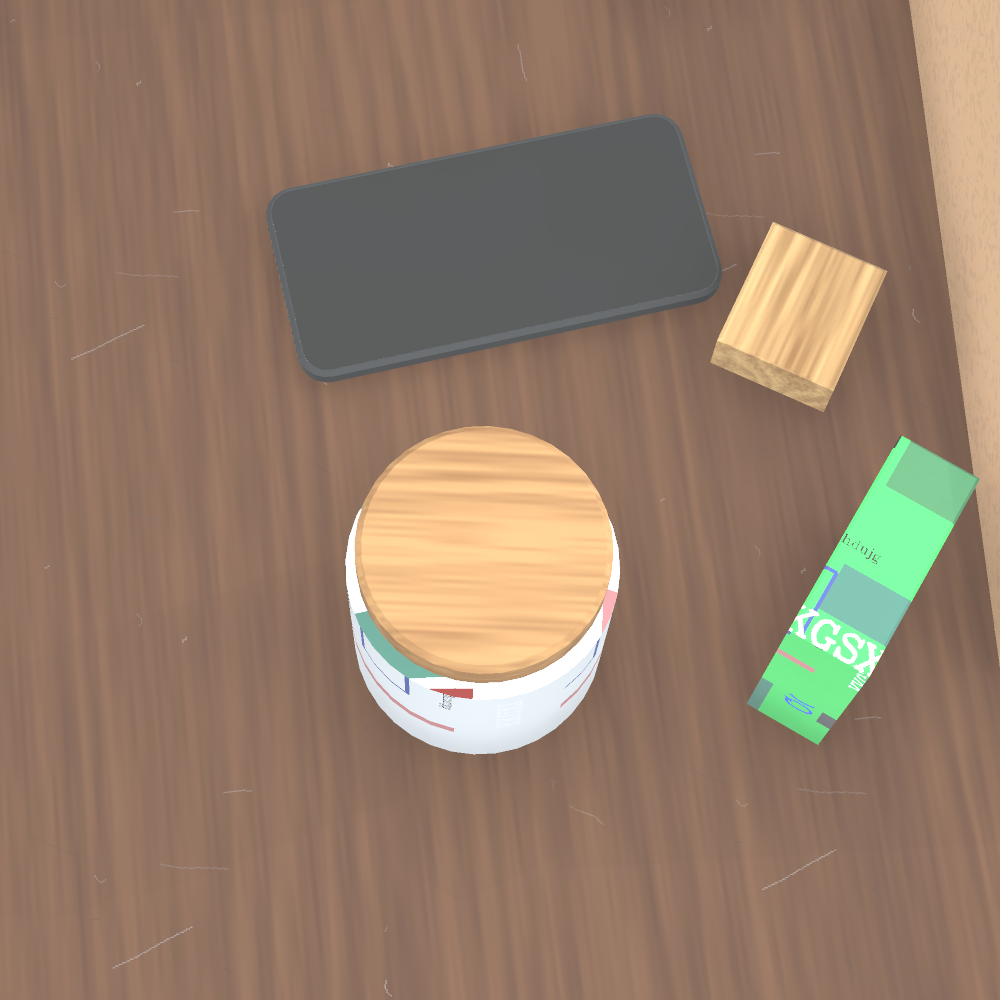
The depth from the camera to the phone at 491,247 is 77.4 centimeters.
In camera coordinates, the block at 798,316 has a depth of 75.4 centimeters.
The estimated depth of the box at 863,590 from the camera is 64.9 centimeters.
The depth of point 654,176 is 78.4 centimeters.
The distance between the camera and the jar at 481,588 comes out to 63.8 centimeters.
